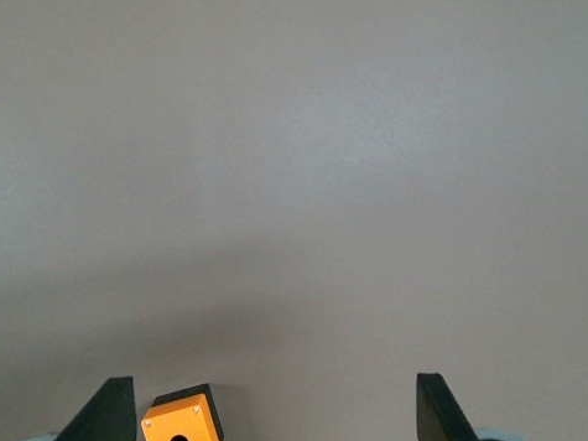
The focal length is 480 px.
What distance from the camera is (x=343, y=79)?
1.937 ft

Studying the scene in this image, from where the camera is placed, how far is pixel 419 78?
59.0 centimetres

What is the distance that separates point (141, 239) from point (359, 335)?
0.304m

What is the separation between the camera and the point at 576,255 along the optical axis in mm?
612

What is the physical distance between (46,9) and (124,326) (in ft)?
1.325

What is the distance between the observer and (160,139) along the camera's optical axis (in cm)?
59.7

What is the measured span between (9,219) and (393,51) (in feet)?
1.719

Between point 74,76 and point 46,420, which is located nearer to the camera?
point 74,76

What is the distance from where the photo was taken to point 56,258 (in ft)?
2.005

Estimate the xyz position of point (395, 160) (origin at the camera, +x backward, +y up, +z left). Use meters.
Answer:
(-0.600, 0.076, -0.128)

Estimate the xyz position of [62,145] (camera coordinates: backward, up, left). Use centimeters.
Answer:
(-59.7, 9.3, 28.7)

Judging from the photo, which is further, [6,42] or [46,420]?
[46,420]

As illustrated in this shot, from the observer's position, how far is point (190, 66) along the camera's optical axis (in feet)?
1.930

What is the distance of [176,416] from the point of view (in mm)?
569

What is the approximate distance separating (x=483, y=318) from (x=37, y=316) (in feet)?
1.880

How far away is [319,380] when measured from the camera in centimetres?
62.8

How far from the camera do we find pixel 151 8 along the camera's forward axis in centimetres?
58.1

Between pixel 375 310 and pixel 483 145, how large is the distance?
0.825ft

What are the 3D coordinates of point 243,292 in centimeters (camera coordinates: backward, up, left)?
(-61.7, -9.2, 6.4)

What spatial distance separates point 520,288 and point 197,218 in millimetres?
426
